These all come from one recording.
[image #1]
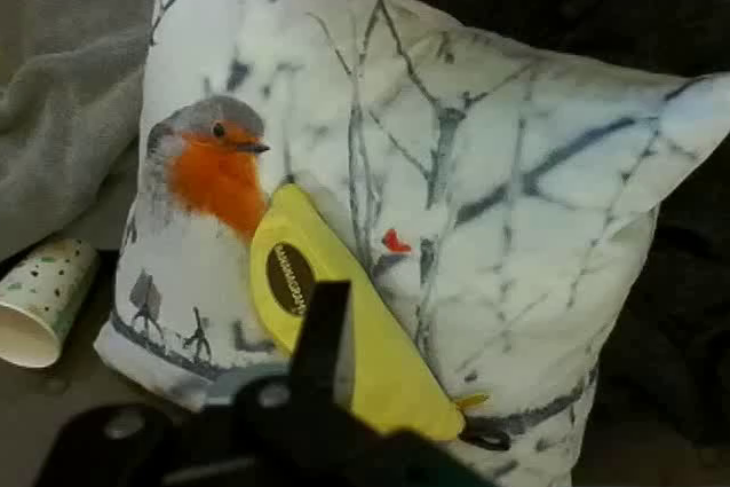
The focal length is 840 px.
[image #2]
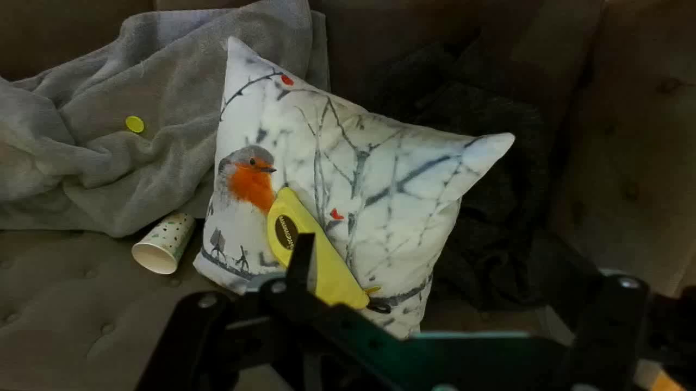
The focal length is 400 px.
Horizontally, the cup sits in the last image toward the left.
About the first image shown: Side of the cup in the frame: left.
